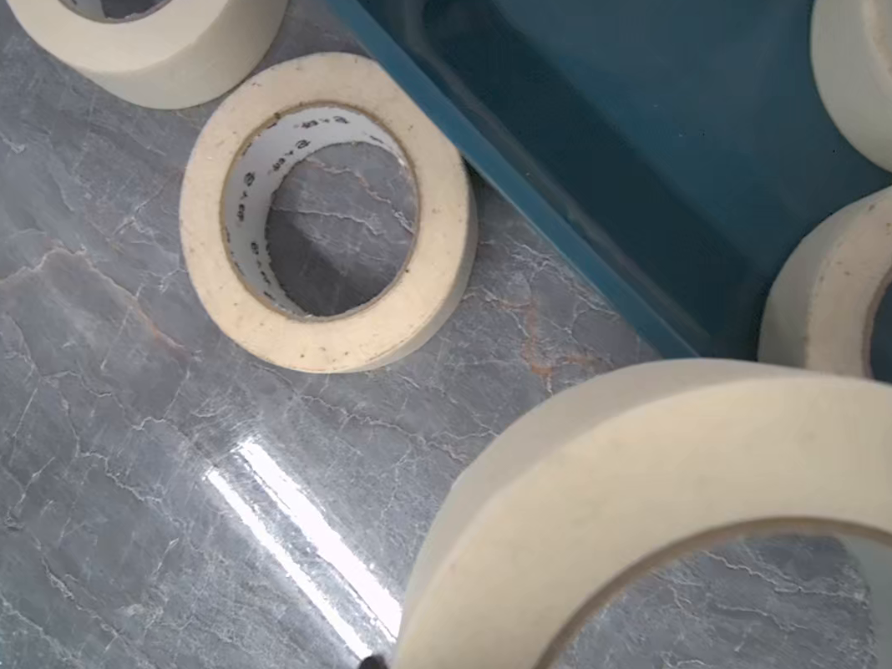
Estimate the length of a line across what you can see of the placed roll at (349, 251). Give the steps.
Actual span ≈ 12.0 cm
Endpoints: (217, 109), (430, 337)
Span in the image = √((430 − 217)² + (337 − 109)²) = 312 px
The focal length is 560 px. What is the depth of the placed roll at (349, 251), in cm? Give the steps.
Distance = focal length × actual span / span in the image = 560 × 12.0 / 312 = 21.5 cm
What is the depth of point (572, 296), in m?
0.242
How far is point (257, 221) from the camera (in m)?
0.250
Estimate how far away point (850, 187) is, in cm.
22.5
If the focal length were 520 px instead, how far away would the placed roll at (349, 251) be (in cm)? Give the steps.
Distance = focal length × actual span / span in the image = 520 × 12.0 / 312 = 20.0 cm
